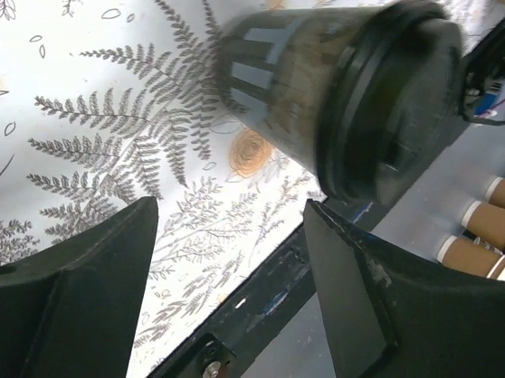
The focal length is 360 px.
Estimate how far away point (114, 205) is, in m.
0.202
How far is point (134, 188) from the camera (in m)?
0.205
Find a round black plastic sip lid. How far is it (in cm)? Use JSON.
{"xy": [396, 81], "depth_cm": 12.1}
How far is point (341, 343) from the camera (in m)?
0.099
